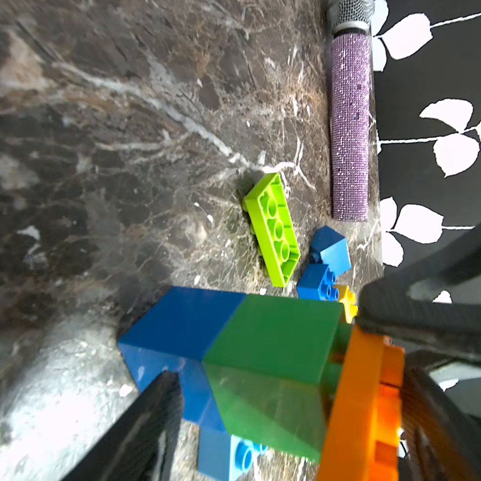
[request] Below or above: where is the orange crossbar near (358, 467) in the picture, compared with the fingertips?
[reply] below
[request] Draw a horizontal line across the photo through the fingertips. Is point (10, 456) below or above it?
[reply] below
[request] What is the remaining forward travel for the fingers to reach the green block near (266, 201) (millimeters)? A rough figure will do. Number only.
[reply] 114
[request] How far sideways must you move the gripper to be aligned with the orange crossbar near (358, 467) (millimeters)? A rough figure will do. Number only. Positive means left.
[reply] -14
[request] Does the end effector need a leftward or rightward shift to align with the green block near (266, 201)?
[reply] left
